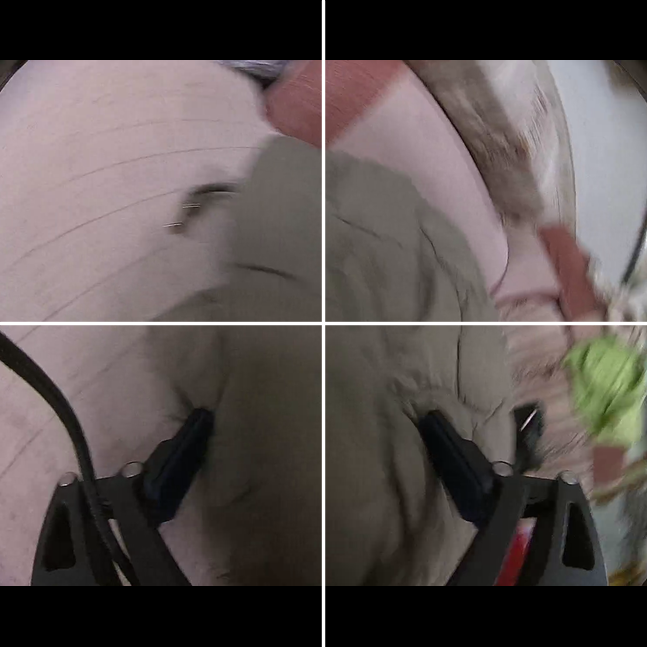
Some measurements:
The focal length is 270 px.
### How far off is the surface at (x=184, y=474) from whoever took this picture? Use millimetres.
Around 71 millimetres.

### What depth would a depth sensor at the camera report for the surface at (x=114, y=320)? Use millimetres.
Maybe 86 millimetres.

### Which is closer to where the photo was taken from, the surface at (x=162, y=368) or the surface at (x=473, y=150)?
I'd say the surface at (x=162, y=368).

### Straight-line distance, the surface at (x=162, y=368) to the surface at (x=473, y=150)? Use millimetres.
Somewhere around 593 millimetres.

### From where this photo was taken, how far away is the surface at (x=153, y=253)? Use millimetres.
Estimated at 107 millimetres.

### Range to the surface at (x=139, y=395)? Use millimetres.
Roughly 85 millimetres.

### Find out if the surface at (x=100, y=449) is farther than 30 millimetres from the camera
yes

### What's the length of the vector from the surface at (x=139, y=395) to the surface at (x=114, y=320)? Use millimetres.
Just about 33 millimetres.

